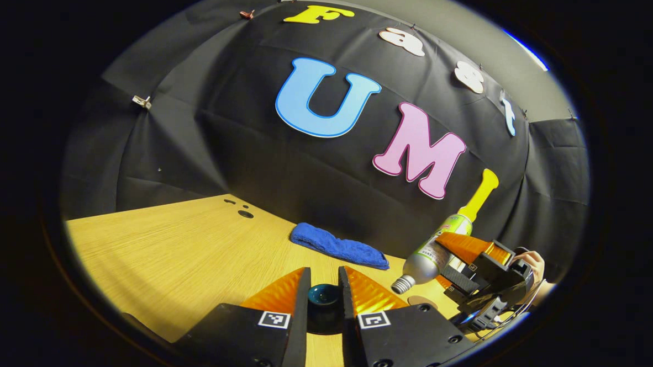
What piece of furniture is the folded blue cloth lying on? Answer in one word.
Table
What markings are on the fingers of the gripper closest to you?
Black-and-white square tags
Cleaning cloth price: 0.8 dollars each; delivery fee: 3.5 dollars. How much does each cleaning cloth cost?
0.8 dollars
Depth of the spot at (x=324, y=296) from the viewer?
Around 10.3 centimetres.
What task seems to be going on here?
Two grippers seem to be handling a bottle above a table.
